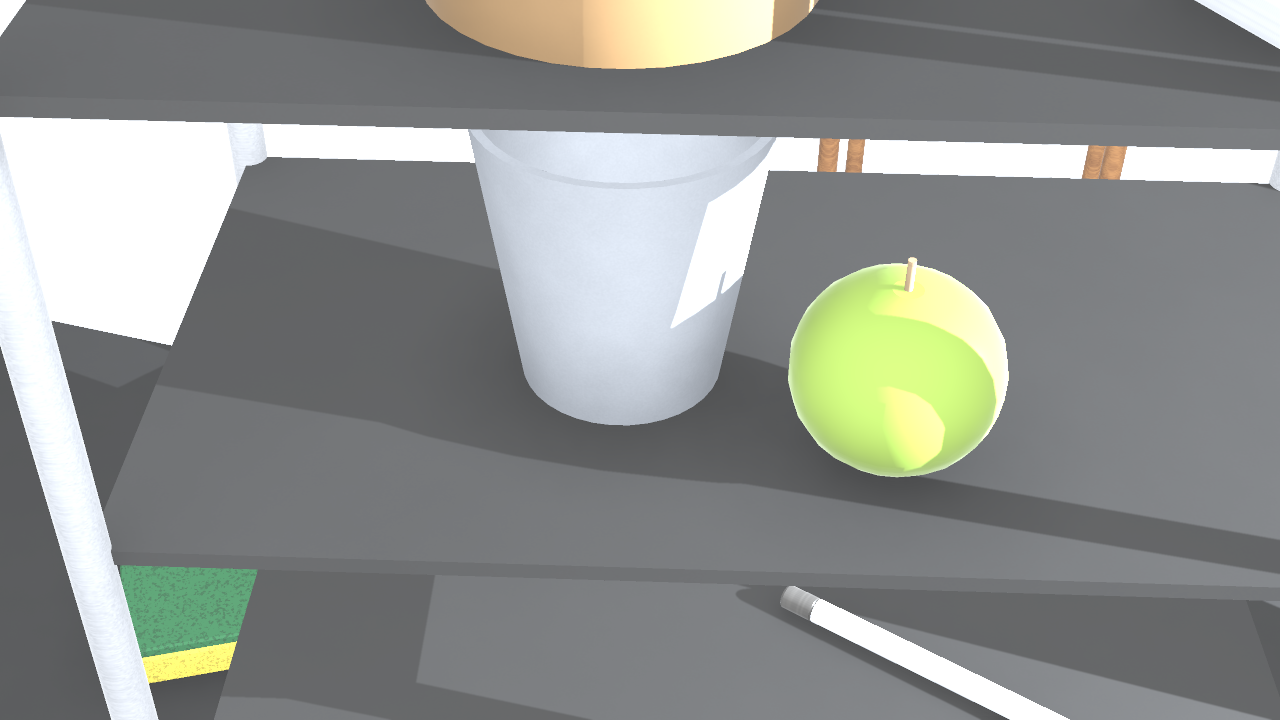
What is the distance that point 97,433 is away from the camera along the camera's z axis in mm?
947

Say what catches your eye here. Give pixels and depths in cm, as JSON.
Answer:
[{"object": "cup", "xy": [621, 261], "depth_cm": 45.5}]

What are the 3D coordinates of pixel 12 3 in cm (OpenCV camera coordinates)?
(-123.7, -70.3, 322.3)

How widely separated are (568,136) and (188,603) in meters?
0.404

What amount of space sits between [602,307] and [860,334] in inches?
2.90

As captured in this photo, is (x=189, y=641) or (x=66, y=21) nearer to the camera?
(x=66, y=21)

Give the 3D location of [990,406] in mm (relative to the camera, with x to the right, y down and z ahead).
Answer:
(99, 13, 462)

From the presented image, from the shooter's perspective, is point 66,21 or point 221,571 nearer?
point 66,21

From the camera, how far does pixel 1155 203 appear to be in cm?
60.7

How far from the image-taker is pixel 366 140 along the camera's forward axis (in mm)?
2836

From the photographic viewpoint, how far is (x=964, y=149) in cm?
283.6

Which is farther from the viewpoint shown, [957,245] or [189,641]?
[189,641]

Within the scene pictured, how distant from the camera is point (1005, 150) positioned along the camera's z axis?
2.835m

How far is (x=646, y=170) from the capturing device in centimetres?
52.6

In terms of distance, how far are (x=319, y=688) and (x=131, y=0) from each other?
0.293m

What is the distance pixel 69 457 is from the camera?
432 mm

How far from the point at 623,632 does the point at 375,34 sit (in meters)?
0.306

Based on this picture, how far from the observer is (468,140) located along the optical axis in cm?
66.2
